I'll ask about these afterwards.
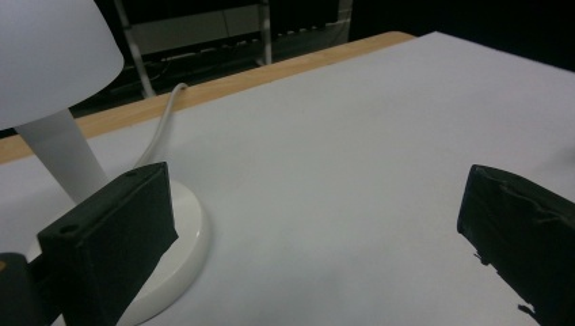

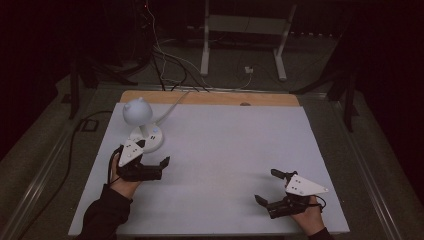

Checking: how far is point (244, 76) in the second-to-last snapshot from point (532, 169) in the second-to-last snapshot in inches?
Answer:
15.9
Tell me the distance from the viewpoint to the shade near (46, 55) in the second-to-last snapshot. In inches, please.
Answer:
4.1
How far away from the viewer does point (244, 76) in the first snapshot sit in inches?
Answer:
19.3
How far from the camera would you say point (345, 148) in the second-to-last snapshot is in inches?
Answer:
12.7
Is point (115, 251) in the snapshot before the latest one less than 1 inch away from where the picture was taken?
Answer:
no
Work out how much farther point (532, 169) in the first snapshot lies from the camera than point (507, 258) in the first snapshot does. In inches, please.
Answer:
8.8
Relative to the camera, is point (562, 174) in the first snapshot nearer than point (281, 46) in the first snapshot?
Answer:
yes
